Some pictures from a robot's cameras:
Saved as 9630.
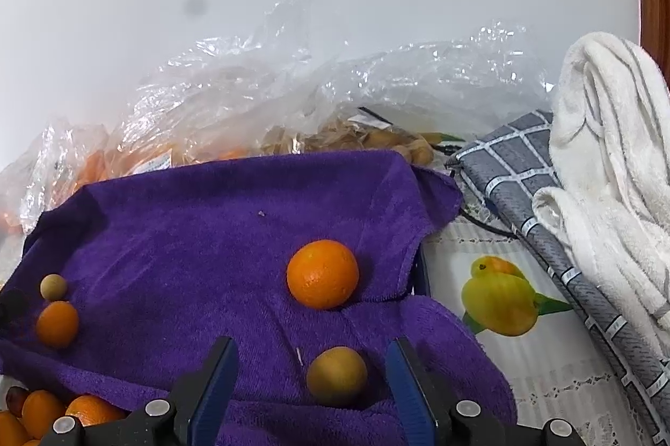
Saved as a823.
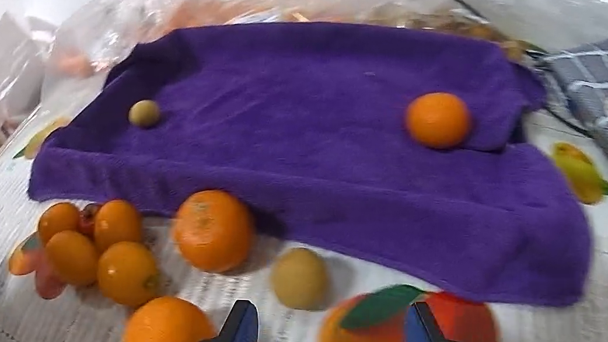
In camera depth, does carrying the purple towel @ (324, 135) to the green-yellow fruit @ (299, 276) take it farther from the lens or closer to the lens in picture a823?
closer
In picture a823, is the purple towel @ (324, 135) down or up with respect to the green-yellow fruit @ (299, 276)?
up
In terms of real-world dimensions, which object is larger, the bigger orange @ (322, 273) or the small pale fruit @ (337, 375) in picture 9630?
bigger orange
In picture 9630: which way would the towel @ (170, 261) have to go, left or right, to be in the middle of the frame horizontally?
right
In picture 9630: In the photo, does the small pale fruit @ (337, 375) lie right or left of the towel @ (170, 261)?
right
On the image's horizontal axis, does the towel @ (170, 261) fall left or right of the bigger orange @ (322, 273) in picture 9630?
left
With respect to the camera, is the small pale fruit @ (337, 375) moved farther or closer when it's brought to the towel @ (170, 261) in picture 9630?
farther
